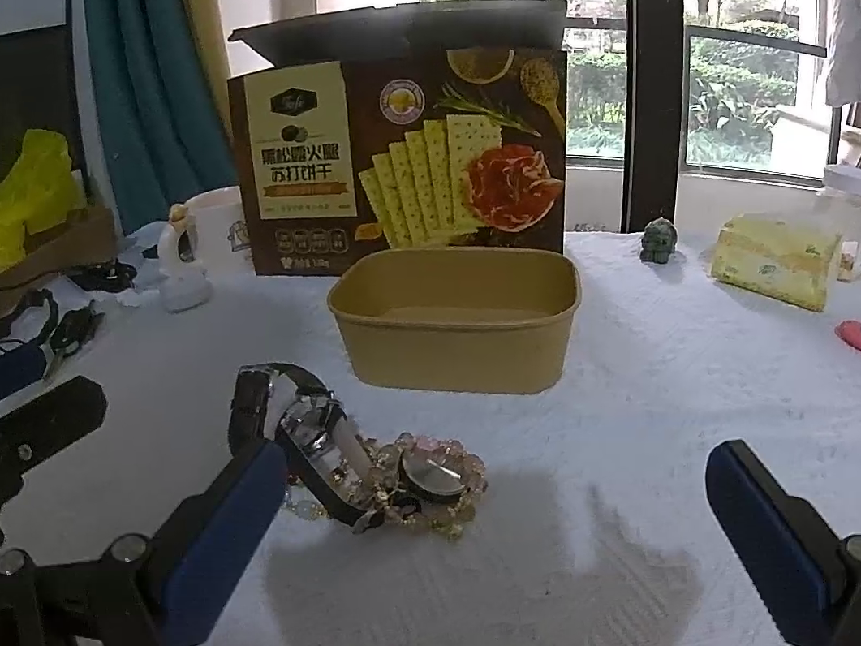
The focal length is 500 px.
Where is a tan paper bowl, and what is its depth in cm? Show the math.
Pixel: (428, 339)
Opposite edges: (335, 316), (571, 322)
Apparent span = sqrt((571 - 335)^2 + (322 - 316)^2) = 236 px
True span ≈ 14.7 cm
Distance from the camera = focal length * true span / apparent span = 500 * 14.7 / 236 = 31.1 cm
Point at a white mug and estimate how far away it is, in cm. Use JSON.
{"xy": [212, 218], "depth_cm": 47.0}
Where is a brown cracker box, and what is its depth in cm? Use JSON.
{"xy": [428, 148], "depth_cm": 42.9}
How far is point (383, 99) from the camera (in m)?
0.410
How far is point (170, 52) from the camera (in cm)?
51.4
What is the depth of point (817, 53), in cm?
168.7
